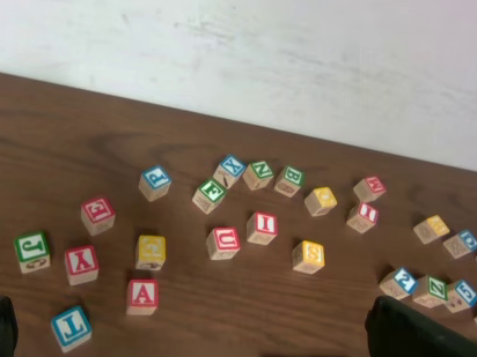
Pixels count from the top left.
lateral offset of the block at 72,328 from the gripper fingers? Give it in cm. 11.2 centimeters left.
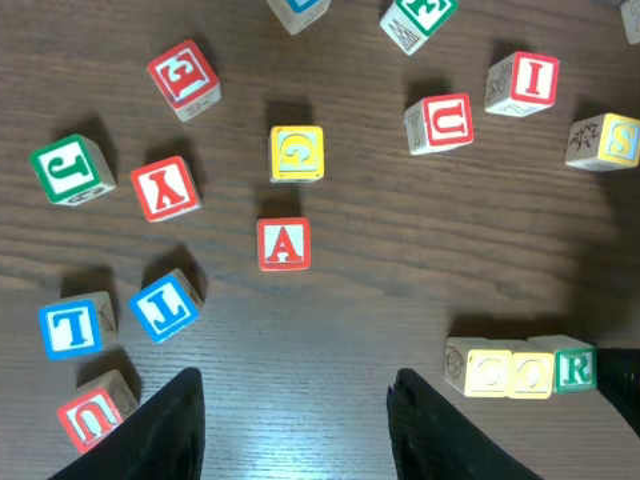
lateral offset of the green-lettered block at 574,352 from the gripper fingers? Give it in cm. 18.3 centimeters right.
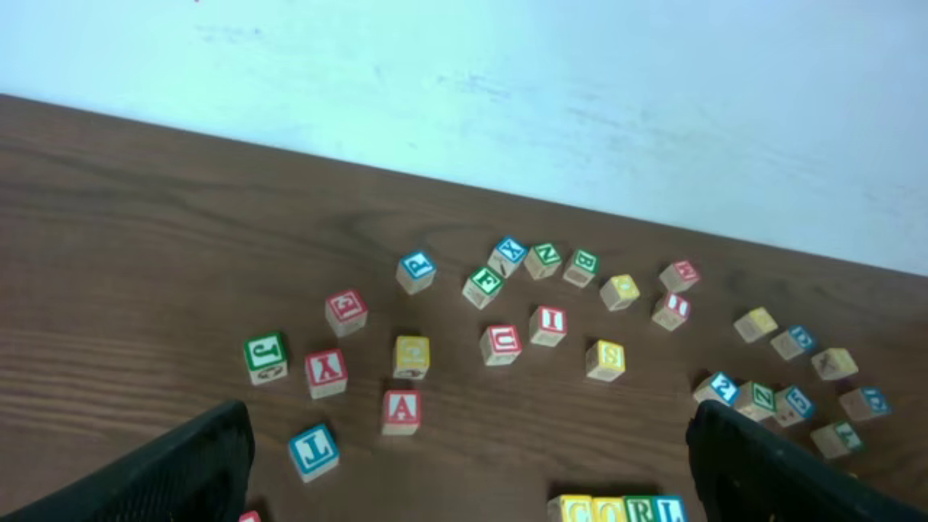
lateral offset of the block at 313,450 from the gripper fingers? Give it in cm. 12.0 centimeters left.
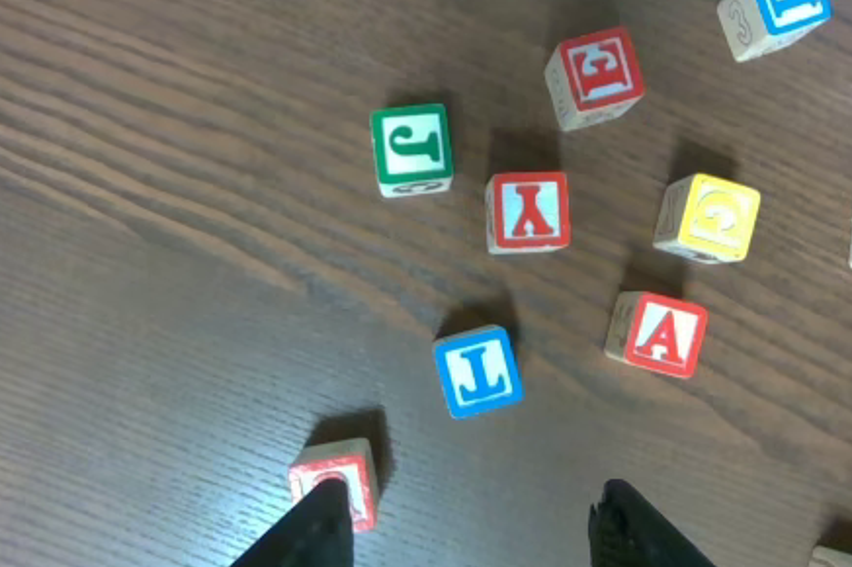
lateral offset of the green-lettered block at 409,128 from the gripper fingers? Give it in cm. 2.3 centimeters left.
